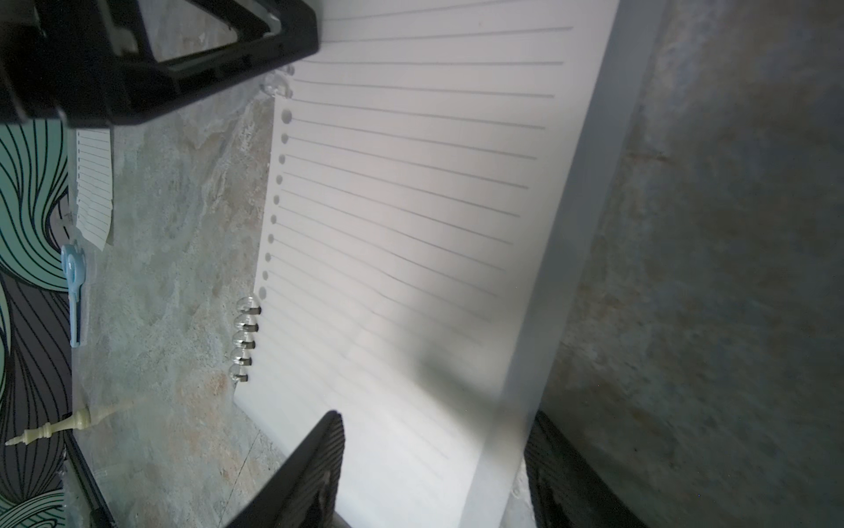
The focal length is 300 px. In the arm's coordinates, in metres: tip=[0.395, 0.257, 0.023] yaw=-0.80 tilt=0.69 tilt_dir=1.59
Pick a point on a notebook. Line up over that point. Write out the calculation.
Notebook: pixel (432, 112)
Going straight down, the gripper lands at: (456, 405)
Offset right in the picture ~ -0.008 m
Offset up in the picture ~ 0.101 m
Picture right, in the arm's axes = (cos(yaw), sin(yaw)) = (cos(-0.80), sin(-0.80)) = (0.697, -0.717)
Picture up, in the arm's axes = (-sin(yaw), cos(yaw)) = (0.717, 0.697)
Move = offset right * picture right + offset up * picture up = -0.008 * (0.697, -0.717) + 0.101 * (0.717, 0.697) = (0.067, 0.076) m
Goal = tip + move = (0.395, 0.257) + (0.067, 0.076) = (0.462, 0.333) m
Distance to move = sqrt(0.067**2 + 0.076**2) = 0.101 m
Lined up before moving (within 0.02 m)? 0.101 >= 0.02, so no
